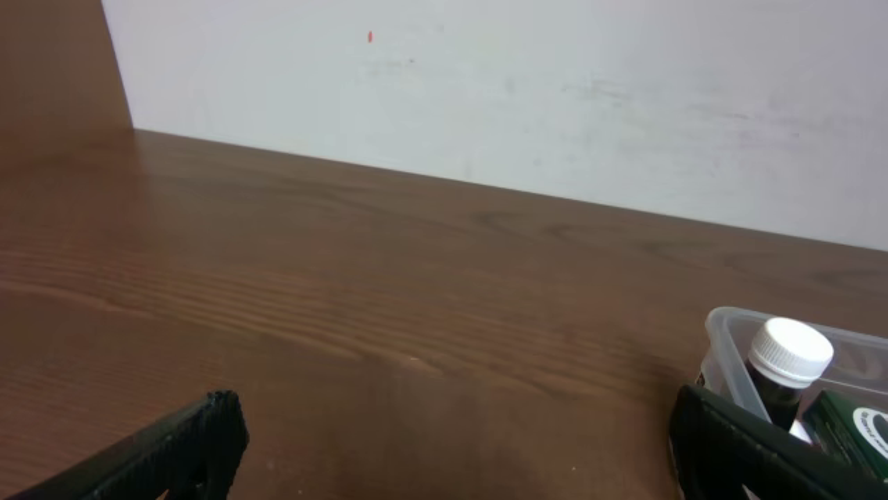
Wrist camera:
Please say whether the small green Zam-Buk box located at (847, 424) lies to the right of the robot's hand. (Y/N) Y
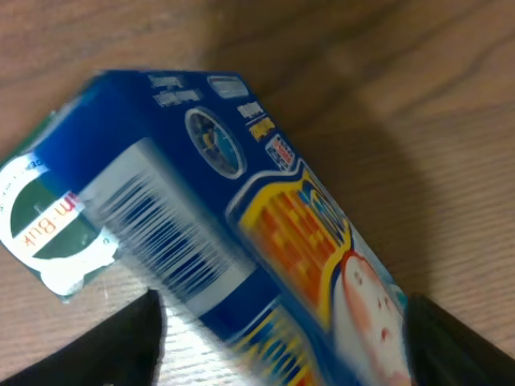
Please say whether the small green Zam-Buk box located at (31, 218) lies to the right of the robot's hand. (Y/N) N
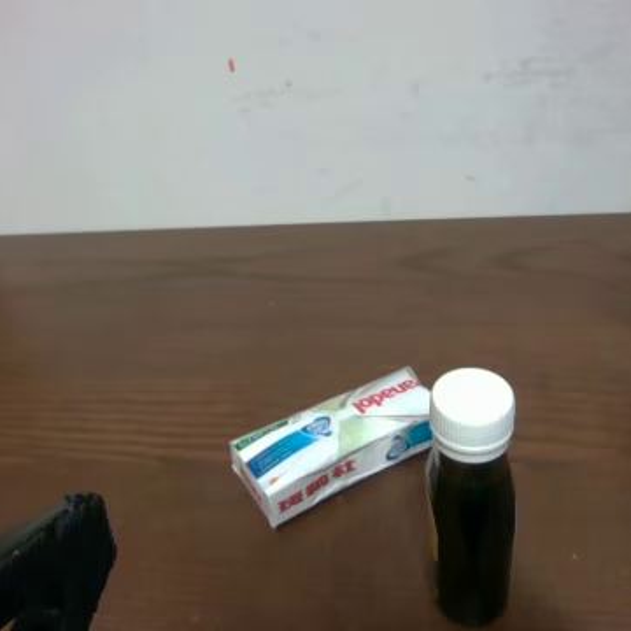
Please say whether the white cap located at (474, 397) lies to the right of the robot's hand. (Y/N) Y
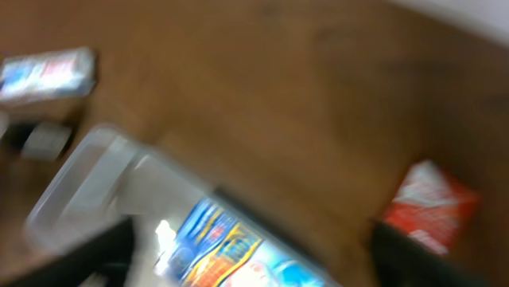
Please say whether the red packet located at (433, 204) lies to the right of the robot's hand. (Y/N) Y
